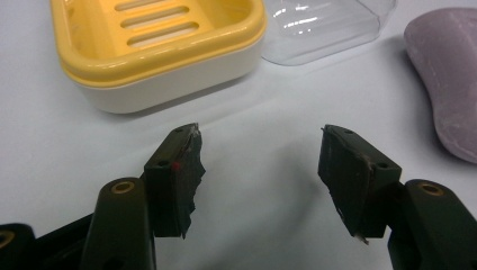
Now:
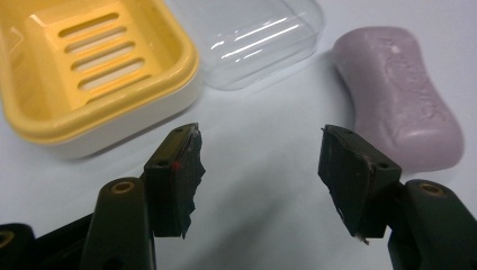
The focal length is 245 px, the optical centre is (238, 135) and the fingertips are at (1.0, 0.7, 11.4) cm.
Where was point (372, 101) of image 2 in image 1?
[462, 82]
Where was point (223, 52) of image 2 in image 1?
[286, 21]
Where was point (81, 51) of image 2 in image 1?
[133, 9]
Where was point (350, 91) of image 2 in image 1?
[422, 77]
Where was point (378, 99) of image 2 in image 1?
[471, 80]
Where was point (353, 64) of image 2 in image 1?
[434, 44]
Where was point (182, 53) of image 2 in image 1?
[252, 9]
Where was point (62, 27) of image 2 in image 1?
out of view
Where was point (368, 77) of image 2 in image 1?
[455, 57]
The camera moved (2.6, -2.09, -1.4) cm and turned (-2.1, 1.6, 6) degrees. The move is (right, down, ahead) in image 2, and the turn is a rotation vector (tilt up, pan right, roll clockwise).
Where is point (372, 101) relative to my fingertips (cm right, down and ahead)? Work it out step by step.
Same point in image 1: (462, 82)
Lens distortion: small
Corrected for the turn = (462, 82) rotated by (2.1, -1.6, -6) degrees = (445, 51)
Disparity in x = 445 - 372 = 73 px
Pixels from centre = 445 - 238 = 207 px
Depth = (focal length · move right - pixels from centre · move ahead) / disparity = (245 · 2.6 - 207 · (-1.4)) / 73 = (637 - (-289.8)) / 73 = 926.8 / 73 = 12.7 cm
Right of the camera = (x - centre x) · depth / focal length = (372 - 238) · 12.7 / 245 = 6.9 cm
Down from the camera = (y - centre y) · depth / focal length = (101 - 135) · 12.7 / 245 = -1.8 cm
Offset = (right, down, depth) - fingertips = (6.9, -1.8, 12.7) - (1.0, 0.7, 11.4) = (5.9, -2.5, 1.3) cm
Would closing now pinch that exact spot? no
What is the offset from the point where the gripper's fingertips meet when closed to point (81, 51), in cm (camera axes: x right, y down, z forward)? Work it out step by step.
Same point in image 1: (133, 9)
Lens distortion: small
Corrected for the turn = (133, 9) rotated by (2.1, -1.6, -6) degrees = (109, 8)
Disparity in y = 8 - 51 = -43 px
Pixels from centre = 8 - 135 = -127 px
Depth = (focal length · move down - pixels from centre · move ahead) / disparity = (245 · (-2.09) - (-127) · (-1.4)) / (-43) = (-512.05 - 177.8) / (-43) = -689.85 / (-43) = 16.0 cm
Right of the camera ≈ -10.4 cm
Down from the camera ≈ -5.6 cm
Offset = (right, down, depth) - fingertips = (-10.4, -5.6, 16.0) - (1.0, 0.7, 11.4) = (-11.4, -6.3, 4.6) cm
Would closing now pinch that exact spot? no
